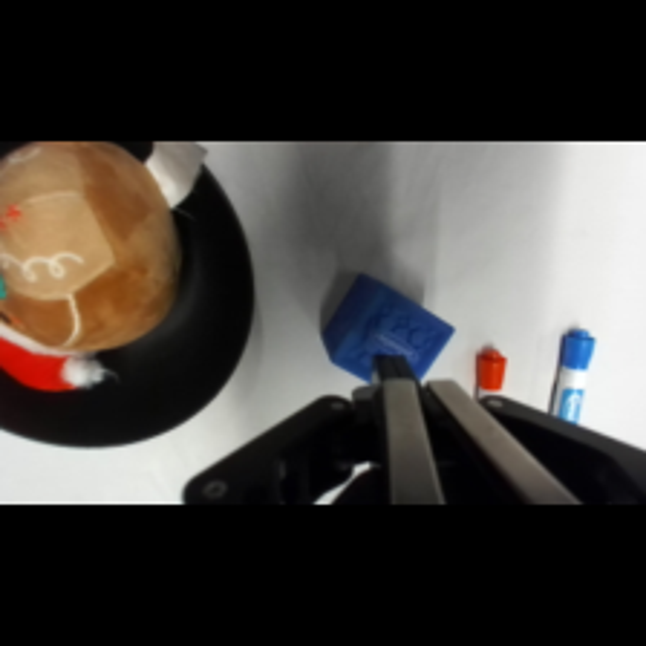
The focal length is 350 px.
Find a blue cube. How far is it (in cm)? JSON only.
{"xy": [373, 318], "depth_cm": 20.5}
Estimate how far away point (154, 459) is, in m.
0.267
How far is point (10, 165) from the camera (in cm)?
14.8
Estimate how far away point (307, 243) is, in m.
0.240
